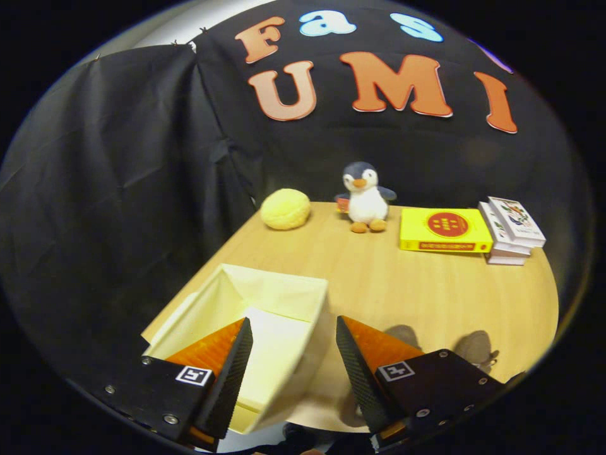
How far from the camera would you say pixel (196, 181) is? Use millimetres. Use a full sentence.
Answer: In this image, the depth of pixel (196, 181) is roughly 915 millimetres.
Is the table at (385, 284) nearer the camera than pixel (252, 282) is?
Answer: Nope.
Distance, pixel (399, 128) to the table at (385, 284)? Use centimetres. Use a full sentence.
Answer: In the real scene, pixel (399, 128) and the table at (385, 284) are separated by 59.2 centimetres, point to point.
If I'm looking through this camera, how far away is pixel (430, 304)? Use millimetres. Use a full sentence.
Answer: Seen from the camera, pixel (430, 304) lies at a depth of 349 millimetres.
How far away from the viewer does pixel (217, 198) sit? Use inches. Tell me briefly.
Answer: Measured from the camera, pixel (217, 198) is 39.1 inches away.
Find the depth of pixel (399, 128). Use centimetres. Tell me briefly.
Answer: The z-distance from the camera to pixel (399, 128) is 59.5 centimetres.
